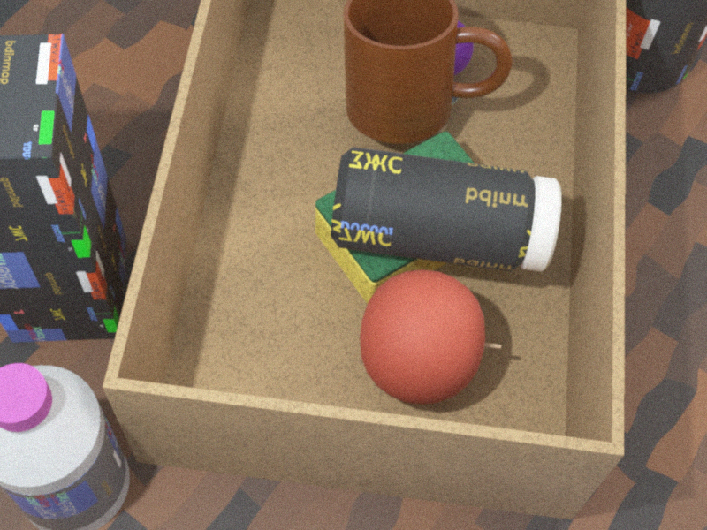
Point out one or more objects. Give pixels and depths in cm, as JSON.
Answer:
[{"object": "box", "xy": [54, 202], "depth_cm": 52.9}, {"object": "mug", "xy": [412, 74], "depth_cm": 66.1}]

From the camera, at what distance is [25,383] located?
506 millimetres

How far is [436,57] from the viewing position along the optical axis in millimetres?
660

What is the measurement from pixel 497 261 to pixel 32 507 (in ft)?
0.959

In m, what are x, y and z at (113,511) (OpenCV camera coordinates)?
(-0.138, 0.142, 0.616)

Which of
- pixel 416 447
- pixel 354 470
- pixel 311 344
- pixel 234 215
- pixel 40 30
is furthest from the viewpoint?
pixel 40 30

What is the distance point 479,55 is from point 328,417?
0.364 meters

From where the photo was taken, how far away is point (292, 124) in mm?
754

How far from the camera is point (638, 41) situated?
73.0cm

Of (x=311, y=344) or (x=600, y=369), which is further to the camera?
(x=311, y=344)

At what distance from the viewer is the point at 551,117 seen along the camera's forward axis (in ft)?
2.508

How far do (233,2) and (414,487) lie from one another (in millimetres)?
352

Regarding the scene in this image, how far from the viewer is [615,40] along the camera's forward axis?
65.1 centimetres

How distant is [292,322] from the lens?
0.681 metres

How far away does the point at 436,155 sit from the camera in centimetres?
69.8

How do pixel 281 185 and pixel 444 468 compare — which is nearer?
pixel 444 468

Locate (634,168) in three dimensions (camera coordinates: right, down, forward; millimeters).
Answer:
(197, -68, 750)

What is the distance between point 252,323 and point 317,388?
2.38 inches
